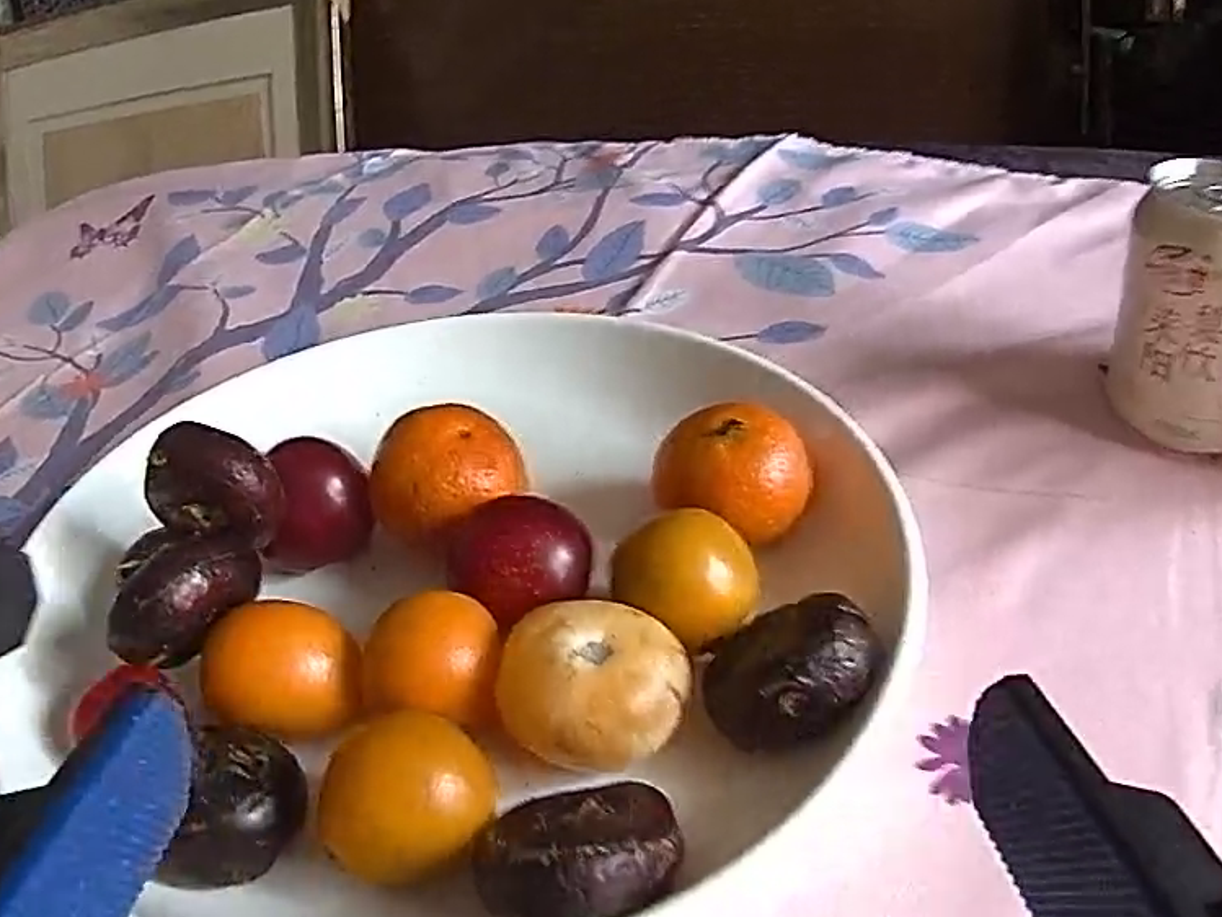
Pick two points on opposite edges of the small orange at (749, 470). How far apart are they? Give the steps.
True span ≈ 4.3 cm
Edge pixels: (667, 436), (810, 496)
Span in pixels = √((810 - 667)² + (496 - 436)²) = 155 px
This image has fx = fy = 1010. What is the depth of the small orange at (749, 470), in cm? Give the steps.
Distance from the camera = focal length × true span / span in pixels = 1010 × 4.3 / 155 = 28.0 cm
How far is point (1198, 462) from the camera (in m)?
0.301
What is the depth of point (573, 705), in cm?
21.2
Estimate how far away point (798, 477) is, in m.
0.273
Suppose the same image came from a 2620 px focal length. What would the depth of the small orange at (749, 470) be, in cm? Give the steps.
Distance from the camera = focal length × true span / span in pixels = 2620 × 4.3 / 155 = 72.7 cm
